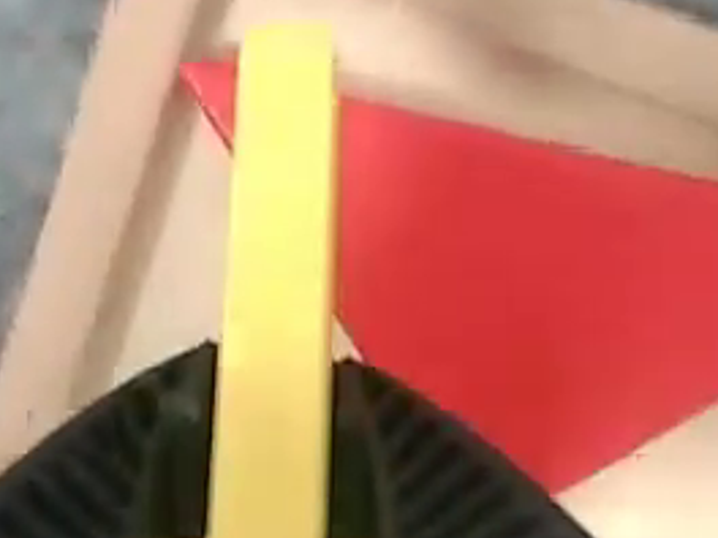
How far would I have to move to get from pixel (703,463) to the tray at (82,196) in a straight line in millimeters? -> About 85 millimetres, straight-line.
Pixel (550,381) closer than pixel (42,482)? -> nope
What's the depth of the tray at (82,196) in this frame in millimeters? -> Roughly 152 millimetres from the viewpoint.
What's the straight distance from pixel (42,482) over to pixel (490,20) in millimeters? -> Just about 74 millimetres.
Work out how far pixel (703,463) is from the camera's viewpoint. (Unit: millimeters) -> It's roughly 157 millimetres from the lens.
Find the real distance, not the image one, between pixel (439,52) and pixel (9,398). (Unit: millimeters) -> Approximately 70 millimetres.
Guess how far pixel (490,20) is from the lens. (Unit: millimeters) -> Depth: 142 millimetres.
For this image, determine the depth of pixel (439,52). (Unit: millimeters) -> Maybe 149 millimetres.
